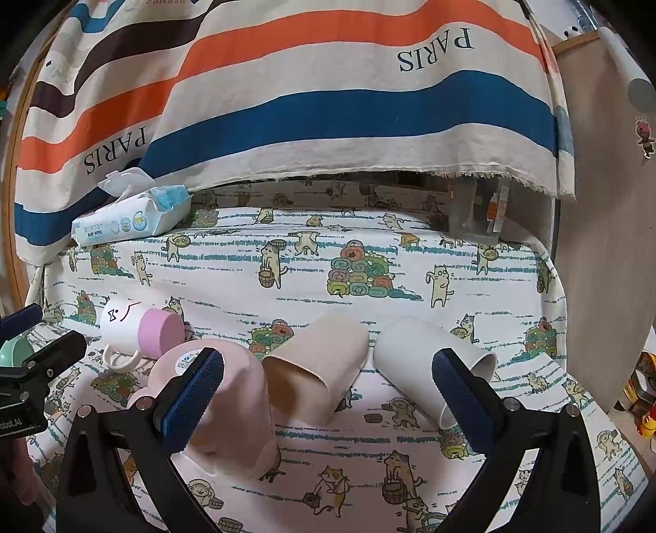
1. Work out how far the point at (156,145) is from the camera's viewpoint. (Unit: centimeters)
Estimated at 28.0 cm.
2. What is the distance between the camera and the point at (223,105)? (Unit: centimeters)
It's roughly 27.0 cm from the lens.
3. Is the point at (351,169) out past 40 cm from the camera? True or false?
false
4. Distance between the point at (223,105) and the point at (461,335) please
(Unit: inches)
~17.8 in
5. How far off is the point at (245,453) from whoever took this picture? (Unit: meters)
It's 0.127 m away.
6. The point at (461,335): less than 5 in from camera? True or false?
false
